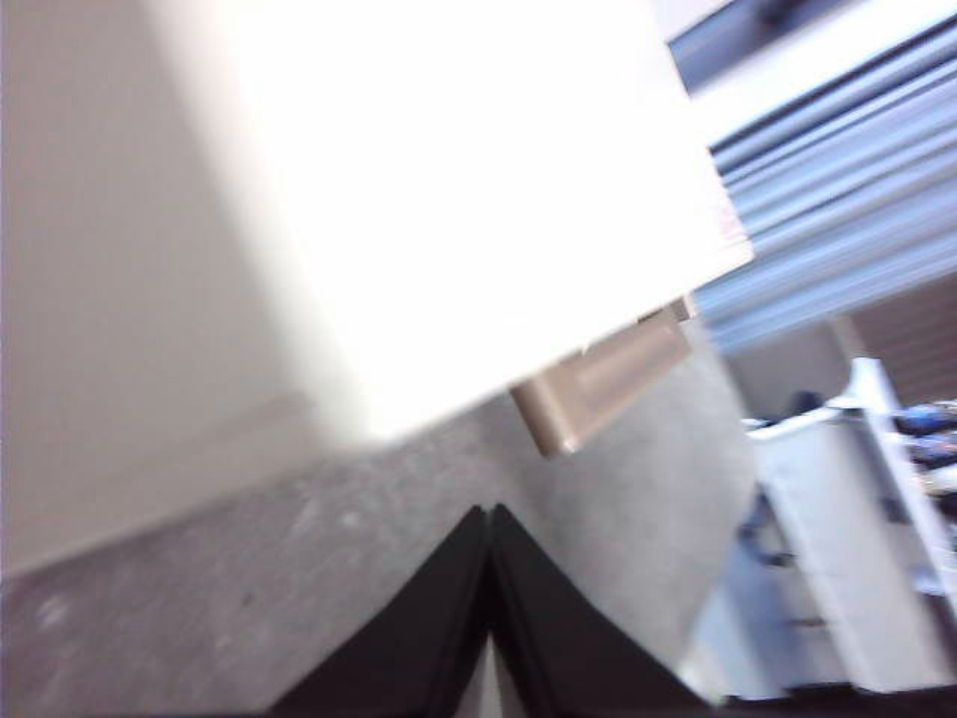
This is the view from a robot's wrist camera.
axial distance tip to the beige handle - 4 inches
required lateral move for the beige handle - right
